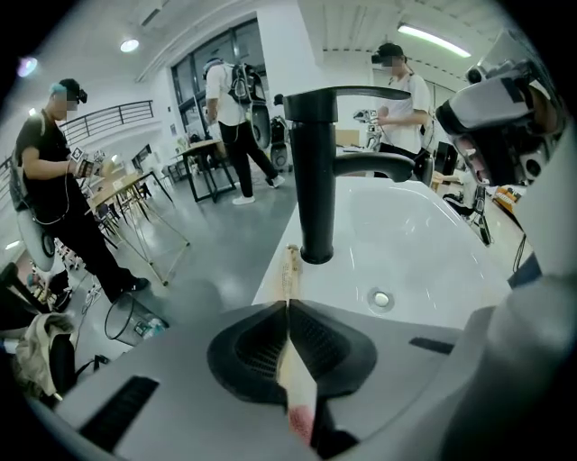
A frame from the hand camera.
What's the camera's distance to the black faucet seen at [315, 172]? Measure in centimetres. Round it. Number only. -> 11
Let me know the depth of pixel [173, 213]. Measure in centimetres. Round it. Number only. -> 173
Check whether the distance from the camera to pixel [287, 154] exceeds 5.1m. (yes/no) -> No.
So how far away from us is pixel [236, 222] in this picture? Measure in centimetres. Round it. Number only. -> 126
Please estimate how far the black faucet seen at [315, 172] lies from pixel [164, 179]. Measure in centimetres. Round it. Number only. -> 653
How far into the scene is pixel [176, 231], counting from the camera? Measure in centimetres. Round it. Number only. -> 127
